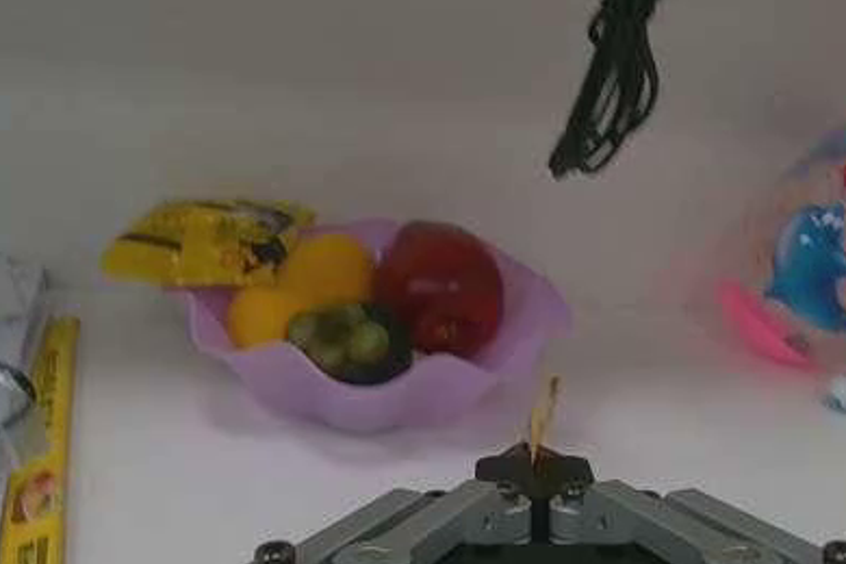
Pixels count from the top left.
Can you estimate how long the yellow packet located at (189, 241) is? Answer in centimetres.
Roughly 9.3 centimetres.
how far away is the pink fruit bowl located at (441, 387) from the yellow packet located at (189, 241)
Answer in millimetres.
Roughly 164 millimetres.
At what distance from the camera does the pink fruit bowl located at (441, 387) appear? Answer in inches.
Roughly 16.0 inches.
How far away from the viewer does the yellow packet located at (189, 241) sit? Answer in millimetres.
Roughly 458 millimetres.
